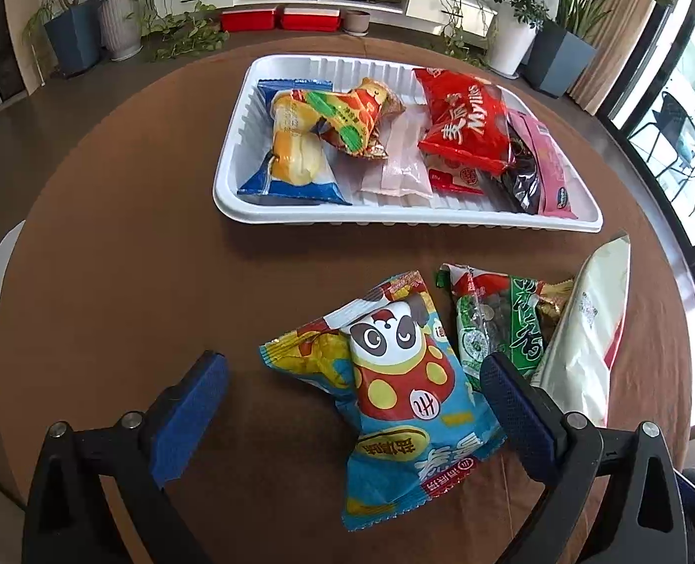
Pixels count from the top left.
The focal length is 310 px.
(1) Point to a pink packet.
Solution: (548, 162)
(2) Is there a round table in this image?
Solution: Yep.
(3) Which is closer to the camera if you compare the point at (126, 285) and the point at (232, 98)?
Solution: The point at (126, 285).
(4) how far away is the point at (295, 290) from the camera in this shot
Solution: Roughly 166 millimetres.
